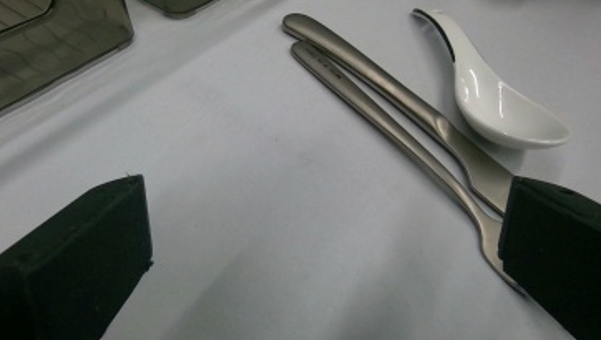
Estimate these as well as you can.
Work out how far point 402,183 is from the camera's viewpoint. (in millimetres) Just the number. 151
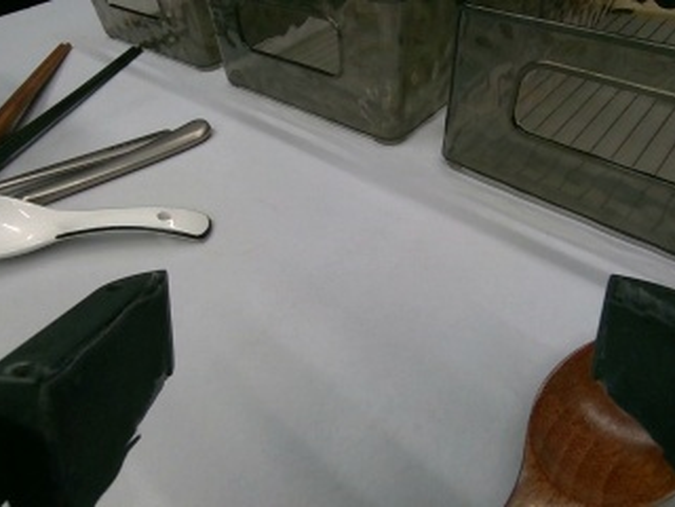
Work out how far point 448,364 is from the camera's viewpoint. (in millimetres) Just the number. 160
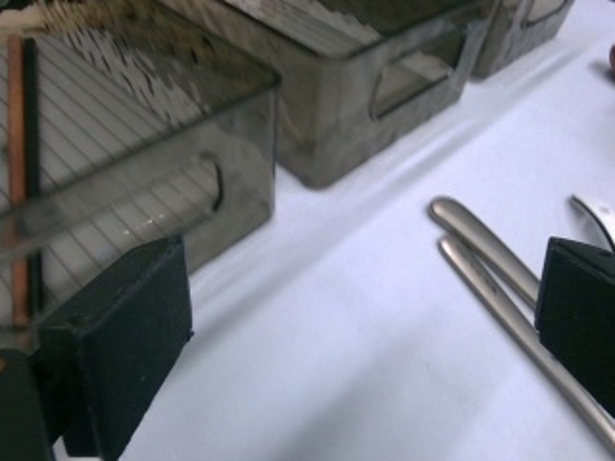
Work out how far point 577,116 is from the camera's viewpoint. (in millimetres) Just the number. 297
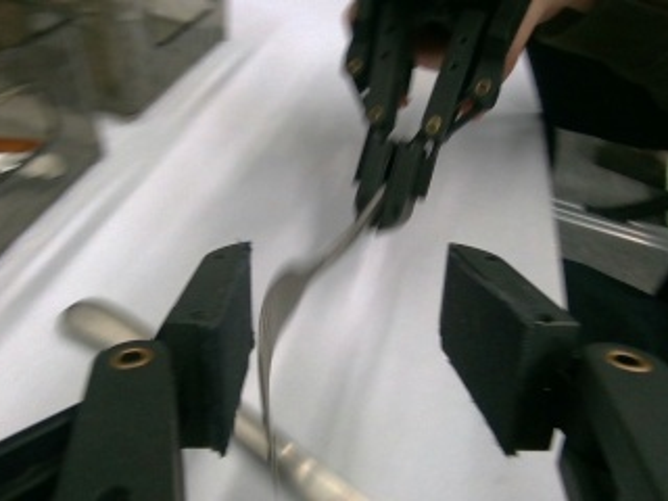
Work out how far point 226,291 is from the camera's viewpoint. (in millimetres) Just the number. 80
